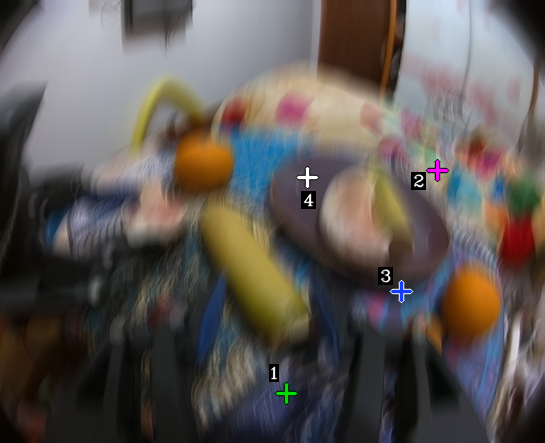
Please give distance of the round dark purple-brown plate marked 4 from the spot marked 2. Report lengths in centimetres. About 38.8 centimeters
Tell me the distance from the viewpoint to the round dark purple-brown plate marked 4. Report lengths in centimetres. About 22.0 centimeters
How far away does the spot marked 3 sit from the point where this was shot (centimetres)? About 13.4 centimeters
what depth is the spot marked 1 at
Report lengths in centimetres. About 8.9 centimeters
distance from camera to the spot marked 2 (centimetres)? About 35.9 centimeters
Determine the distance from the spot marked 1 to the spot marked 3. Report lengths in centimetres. About 11.2 centimeters
